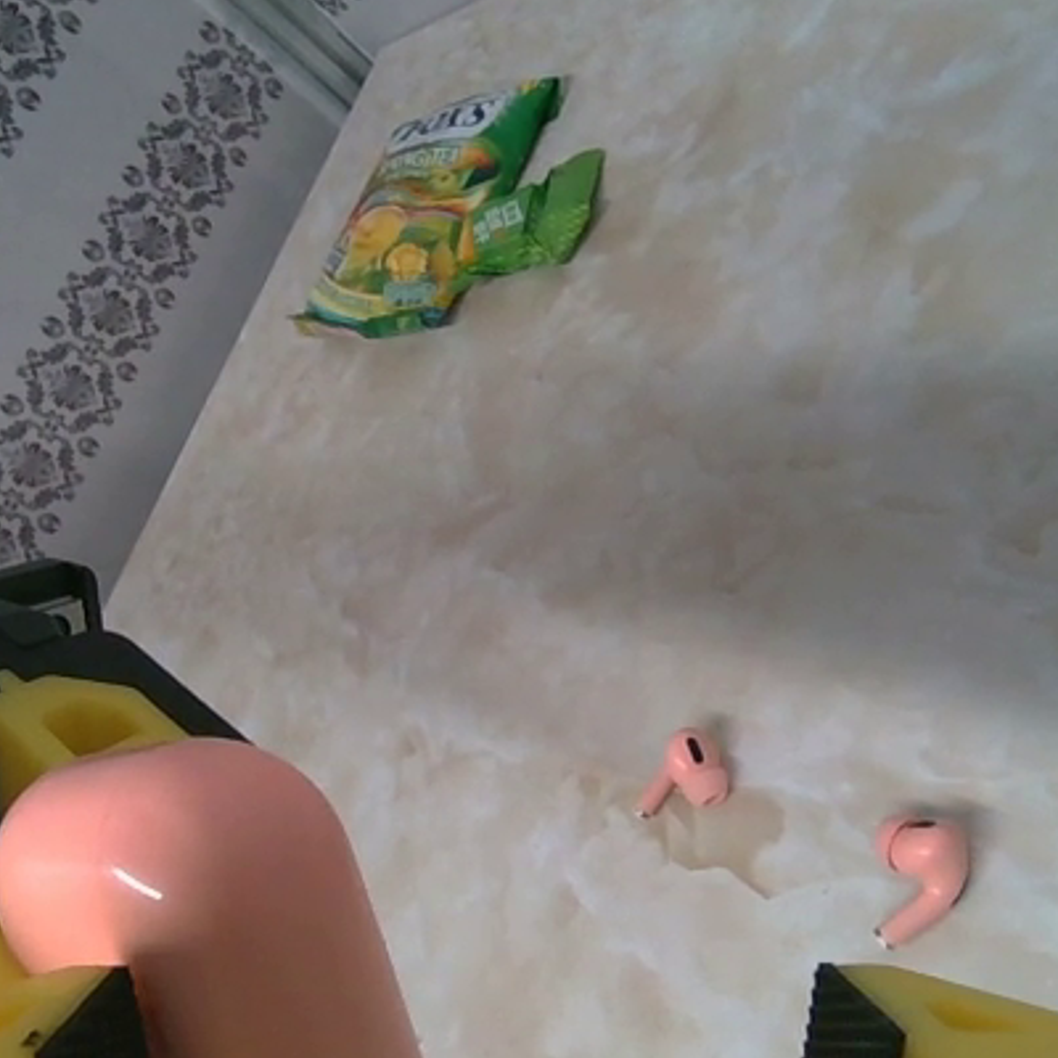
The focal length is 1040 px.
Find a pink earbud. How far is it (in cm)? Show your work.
Location: (924, 850)
Endpoints: (923, 818), (923, 929)
Size in the image = 929 - 818 = 111 px
Actual size ≈ 2.6 cm
Distance = focal length × actual size / size in the image = 1040 × 2.6 / 111 = 24.4 cm
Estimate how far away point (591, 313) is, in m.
0.435
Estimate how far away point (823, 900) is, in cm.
26.4
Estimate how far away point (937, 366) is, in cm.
30.3
